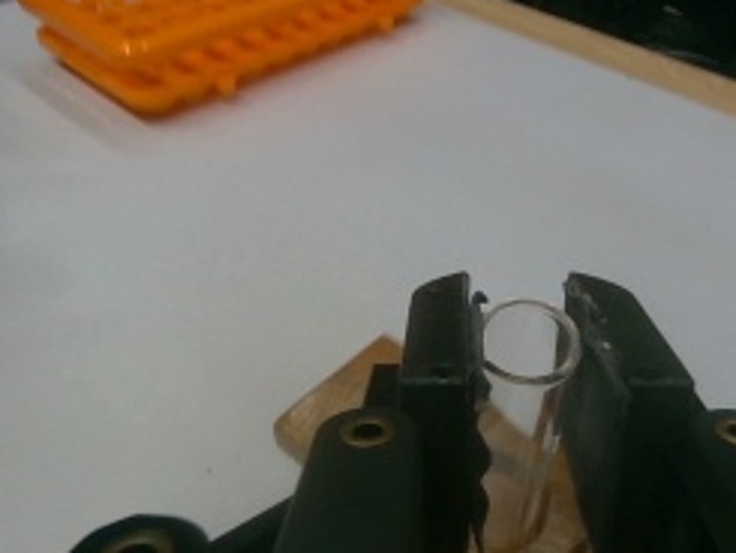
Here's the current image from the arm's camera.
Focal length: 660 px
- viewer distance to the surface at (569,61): 452 millimetres
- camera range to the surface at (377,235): 318 millimetres
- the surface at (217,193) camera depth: 344 millimetres
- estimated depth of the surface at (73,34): 387 millimetres
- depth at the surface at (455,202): 335 millimetres
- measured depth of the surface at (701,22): 1718 millimetres
